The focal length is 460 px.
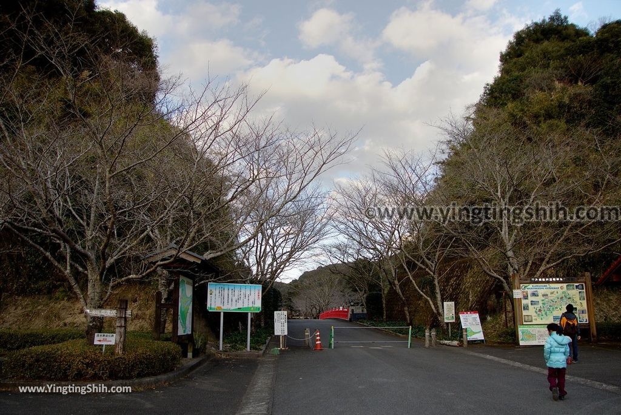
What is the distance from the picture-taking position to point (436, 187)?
1978 centimetres

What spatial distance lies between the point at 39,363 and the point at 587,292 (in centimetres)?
1596

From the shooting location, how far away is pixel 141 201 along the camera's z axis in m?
10.0

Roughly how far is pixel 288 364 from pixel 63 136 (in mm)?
8241

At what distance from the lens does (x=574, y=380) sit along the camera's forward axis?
9.02m

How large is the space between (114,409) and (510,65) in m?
35.8

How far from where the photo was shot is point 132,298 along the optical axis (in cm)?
1780

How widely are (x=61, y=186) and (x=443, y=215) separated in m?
14.5

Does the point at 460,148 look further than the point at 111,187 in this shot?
Yes

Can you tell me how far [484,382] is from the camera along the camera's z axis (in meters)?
8.94

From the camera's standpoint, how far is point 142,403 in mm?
7246

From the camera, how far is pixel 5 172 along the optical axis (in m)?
11.7

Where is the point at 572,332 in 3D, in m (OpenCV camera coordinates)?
(6.13, 2.94, 10.71)

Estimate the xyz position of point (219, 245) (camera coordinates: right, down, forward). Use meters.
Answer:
(-3.58, 1.50, 18.05)

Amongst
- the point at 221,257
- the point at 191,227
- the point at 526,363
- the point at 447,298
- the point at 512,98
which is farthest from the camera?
the point at 512,98

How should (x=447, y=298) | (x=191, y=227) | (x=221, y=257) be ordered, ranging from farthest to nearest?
(x=447, y=298) > (x=221, y=257) > (x=191, y=227)

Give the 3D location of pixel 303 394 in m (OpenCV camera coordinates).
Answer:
(-0.12, 3.31, 8.09)

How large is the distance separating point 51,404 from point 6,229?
12709mm

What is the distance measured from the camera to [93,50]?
45.0 ft

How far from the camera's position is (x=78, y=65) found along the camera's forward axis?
52.5ft

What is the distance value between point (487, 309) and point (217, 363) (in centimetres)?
1391

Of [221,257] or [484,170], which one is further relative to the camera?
[221,257]

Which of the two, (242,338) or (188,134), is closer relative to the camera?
(188,134)
